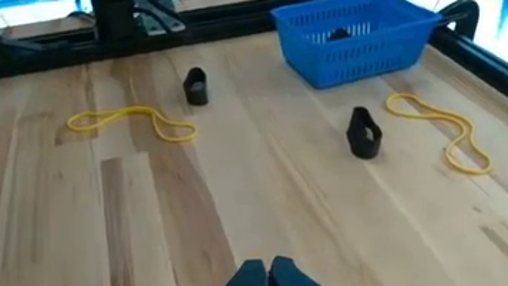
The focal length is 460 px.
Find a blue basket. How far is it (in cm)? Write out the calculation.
Location: (390, 44)
Endpoints: (281, 52), (437, 20)
Span in the image = √((437 - 281)² + (52 - 20)²) = 159 px
True span ≈ 16.6 cm
Depth = focal length · true span / span in the image = 460 · 16.6 / 159 = 48.0 cm
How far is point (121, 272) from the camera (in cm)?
32.8
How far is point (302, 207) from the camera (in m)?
0.365
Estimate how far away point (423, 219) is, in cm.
34.5
